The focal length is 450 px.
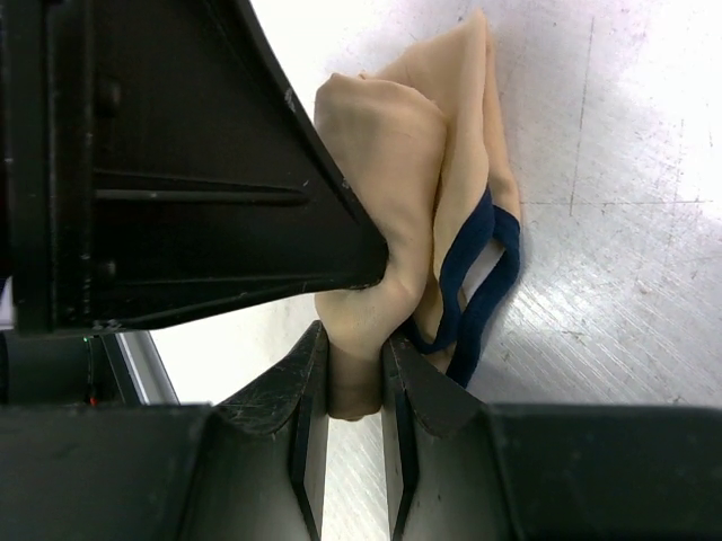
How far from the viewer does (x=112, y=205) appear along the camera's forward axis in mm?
76

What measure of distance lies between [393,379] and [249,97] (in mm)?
64

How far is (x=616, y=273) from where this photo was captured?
10.4 cm

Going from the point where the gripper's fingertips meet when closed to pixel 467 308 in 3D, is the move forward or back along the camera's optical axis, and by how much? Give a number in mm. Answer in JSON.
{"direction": "back", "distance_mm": 24}

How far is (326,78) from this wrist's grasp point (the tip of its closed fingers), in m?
0.095

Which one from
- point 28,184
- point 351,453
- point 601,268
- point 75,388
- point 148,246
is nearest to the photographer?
point 28,184

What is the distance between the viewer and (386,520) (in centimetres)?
15.4

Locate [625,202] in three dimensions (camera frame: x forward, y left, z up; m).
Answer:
(0.102, -0.062, 0.016)

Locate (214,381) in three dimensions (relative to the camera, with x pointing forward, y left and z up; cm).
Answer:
(23.4, 7.6, -6.0)

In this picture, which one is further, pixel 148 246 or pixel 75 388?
pixel 75 388

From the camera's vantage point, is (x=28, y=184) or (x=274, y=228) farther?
(x=274, y=228)

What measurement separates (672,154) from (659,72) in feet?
0.062

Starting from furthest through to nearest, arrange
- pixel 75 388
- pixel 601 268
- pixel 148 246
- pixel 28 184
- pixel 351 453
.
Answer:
pixel 75 388 > pixel 351 453 > pixel 601 268 > pixel 148 246 > pixel 28 184

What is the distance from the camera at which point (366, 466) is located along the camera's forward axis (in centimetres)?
16.0

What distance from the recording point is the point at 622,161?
0.338 ft

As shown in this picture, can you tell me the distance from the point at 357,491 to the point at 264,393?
3.93 inches

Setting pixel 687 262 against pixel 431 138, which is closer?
pixel 687 262

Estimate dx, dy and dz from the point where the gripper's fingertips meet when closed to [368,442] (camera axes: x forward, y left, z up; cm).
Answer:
(0.9, -0.6, -4.3)

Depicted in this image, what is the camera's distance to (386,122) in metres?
0.115

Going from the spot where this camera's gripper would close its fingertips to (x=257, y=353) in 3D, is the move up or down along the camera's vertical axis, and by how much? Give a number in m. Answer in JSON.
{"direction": "down", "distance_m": 0.020}

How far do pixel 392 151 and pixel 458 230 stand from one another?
0.089 feet

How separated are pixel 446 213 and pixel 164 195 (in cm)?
6.9

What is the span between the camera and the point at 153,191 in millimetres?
80

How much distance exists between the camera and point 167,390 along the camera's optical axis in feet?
0.918

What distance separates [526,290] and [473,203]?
0.028 m

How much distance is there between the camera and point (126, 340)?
0.309m

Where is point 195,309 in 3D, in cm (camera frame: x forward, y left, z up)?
(8.6, 3.2, -0.8)
